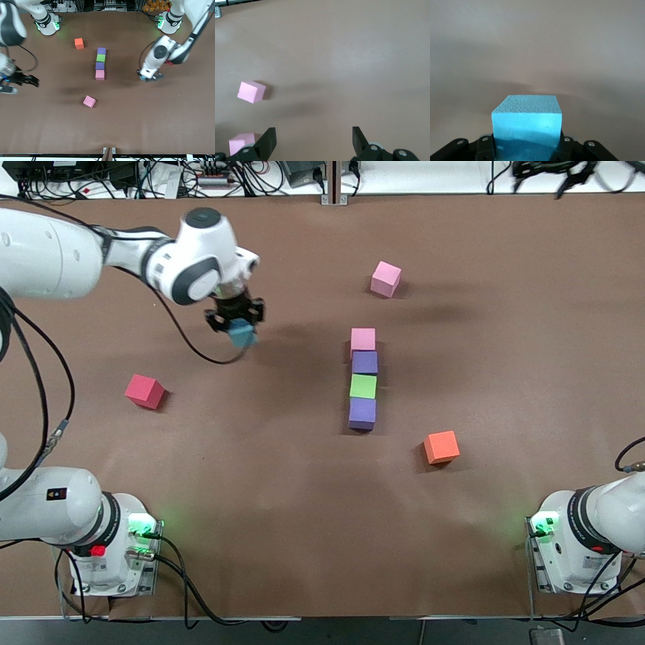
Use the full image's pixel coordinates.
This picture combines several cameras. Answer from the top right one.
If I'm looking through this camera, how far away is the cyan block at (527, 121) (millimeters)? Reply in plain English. Relative to the camera, the cyan block at (527, 121) sits at a depth of 107 mm.
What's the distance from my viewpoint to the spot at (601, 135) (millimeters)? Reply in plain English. The spot at (601, 135) is at a depth of 248 mm.
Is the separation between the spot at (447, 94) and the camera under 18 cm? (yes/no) No.
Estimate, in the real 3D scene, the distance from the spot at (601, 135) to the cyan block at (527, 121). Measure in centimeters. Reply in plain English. distance from the spot at (601, 135) to the cyan block at (527, 121) is roughly 20 cm
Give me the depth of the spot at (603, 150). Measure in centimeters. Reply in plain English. Measured from the camera, the spot at (603, 150) is 10 cm away.
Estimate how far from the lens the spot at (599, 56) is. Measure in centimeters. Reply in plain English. Seen from the camera, the spot at (599, 56) lies at a depth of 21 cm.
